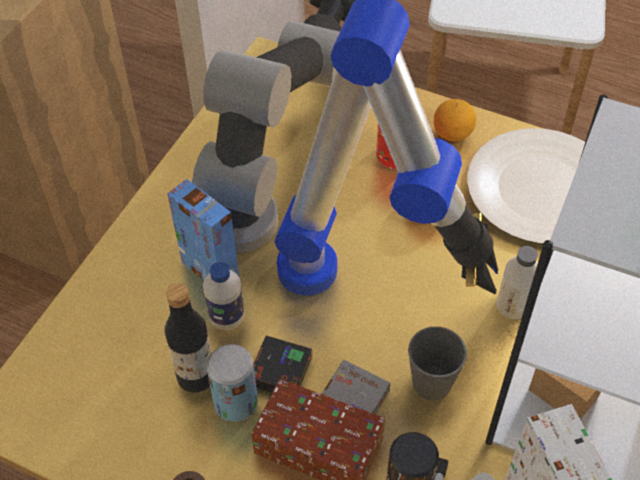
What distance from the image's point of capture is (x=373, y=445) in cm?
134.7

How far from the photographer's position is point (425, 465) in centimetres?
127.0

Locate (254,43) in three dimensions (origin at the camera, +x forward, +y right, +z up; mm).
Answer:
(1949, -132, 397)

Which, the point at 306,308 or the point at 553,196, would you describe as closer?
the point at 306,308

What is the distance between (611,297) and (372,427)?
0.375 metres

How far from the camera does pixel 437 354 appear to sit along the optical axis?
1471mm

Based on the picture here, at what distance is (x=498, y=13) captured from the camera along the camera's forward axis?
2.445 metres

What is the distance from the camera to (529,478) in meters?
1.148

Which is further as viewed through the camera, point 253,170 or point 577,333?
point 253,170

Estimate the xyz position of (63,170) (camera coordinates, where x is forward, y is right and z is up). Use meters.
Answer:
(2.245, -0.597, 0.162)

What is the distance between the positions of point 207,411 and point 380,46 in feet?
2.088

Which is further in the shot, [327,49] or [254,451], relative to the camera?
[327,49]

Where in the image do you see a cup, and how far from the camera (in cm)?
[435, 359], 148.0 cm

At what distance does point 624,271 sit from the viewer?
1.014 m

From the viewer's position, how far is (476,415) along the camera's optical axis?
1.447 m

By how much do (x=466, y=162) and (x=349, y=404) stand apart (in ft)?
1.802

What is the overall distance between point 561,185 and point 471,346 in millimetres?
378

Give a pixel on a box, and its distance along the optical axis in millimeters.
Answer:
(280,363), 1473 millimeters

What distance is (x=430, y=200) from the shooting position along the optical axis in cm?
121.0
